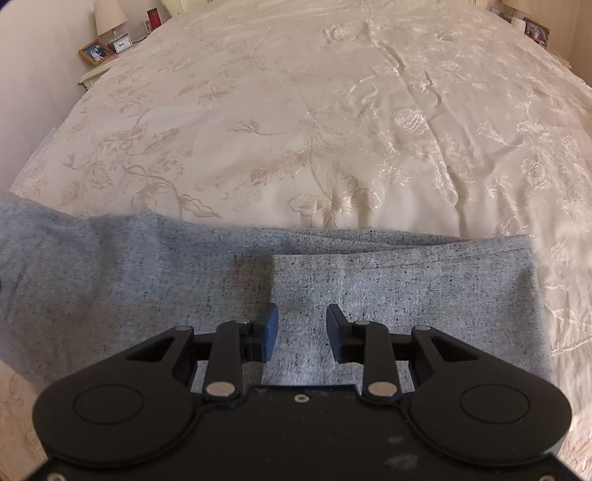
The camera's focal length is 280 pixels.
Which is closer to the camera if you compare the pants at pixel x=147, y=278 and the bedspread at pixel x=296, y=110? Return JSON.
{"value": "pants"}
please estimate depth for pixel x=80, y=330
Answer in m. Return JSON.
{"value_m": 0.190}
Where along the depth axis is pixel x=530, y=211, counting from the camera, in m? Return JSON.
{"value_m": 0.236}
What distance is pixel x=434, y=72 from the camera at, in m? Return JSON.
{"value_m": 0.396}
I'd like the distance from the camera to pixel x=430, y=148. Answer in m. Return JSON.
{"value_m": 0.284}
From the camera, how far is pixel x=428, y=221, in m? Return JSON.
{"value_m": 0.238}
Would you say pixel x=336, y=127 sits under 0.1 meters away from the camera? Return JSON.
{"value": false}
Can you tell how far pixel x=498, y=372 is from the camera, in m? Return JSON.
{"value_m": 0.053}
